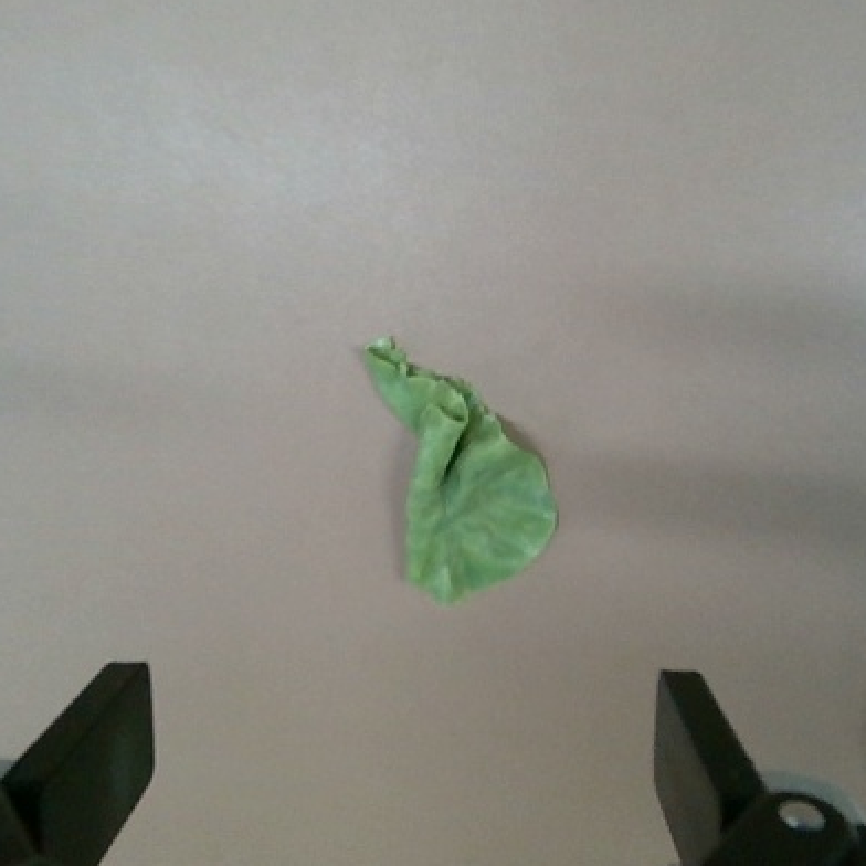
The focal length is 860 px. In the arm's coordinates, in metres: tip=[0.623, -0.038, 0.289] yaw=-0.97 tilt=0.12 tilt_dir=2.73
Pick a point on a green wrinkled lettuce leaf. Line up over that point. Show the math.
Green wrinkled lettuce leaf: at (480, 511)
Spot straight below the gripper: (493, 429)
Error right in the image ≈ -0.008 m
Error up in the image ≈ -0.045 m
Image right, in the arm's axes = (cos(yaw), sin(yaw)) = (cos(-0.97), sin(-0.97)) = (0.565, -0.825)
Image up, in the arm's axes = (-sin(yaw), cos(yaw)) = (0.825, 0.565)
Move = error right × image right + error up × image up = -0.008 × (0.565, -0.825) + (-0.045) × (0.825, 0.565) = (-0.042, -0.019) m
Goal = tip + move = (0.623, -0.038) + (-0.042, -0.019) = (0.581, -0.057) m
Length of the move = √((-0.042)² + (-0.019)²) = 0.046 m
Already lined up (within 0.02 m)? 0.046 ≥ 0.02, so no
